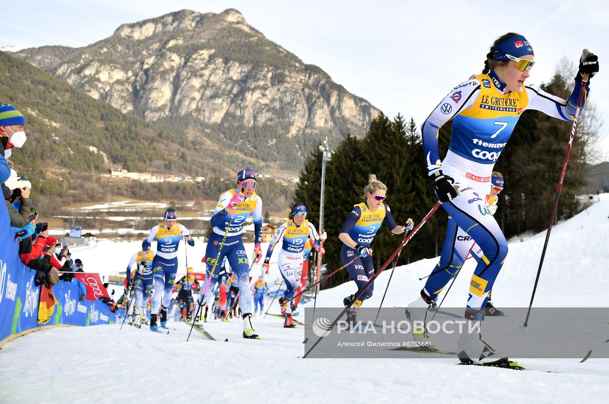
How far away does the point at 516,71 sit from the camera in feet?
13.6

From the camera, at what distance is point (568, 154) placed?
453cm

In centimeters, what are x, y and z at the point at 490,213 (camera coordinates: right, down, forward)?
(170, 11, 437)

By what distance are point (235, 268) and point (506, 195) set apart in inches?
1068

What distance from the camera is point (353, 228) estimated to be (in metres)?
8.48

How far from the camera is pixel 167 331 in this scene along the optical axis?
354 inches

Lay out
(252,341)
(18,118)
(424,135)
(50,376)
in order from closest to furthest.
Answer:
(50,376)
(424,135)
(18,118)
(252,341)

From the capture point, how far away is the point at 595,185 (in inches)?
1202

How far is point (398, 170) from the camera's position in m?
32.6

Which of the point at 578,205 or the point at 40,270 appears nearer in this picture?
the point at 40,270

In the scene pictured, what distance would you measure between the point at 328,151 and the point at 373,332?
953 inches

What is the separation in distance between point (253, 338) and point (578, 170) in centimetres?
2807

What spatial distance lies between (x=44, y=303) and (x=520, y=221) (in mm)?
30096

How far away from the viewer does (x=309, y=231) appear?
1179 centimetres

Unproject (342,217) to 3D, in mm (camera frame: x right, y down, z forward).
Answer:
(2801, 1134, 35594)

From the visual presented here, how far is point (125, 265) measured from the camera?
65062mm

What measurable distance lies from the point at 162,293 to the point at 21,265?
4435 millimetres

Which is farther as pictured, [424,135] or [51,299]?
[51,299]

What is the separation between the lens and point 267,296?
2656cm

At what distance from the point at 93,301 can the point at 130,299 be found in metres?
3.35

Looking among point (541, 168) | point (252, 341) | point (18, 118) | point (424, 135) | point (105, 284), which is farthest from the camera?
point (541, 168)

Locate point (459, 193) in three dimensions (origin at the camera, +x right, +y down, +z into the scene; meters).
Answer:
(1.37, -0.07, 4.23)

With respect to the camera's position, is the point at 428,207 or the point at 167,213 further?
the point at 428,207
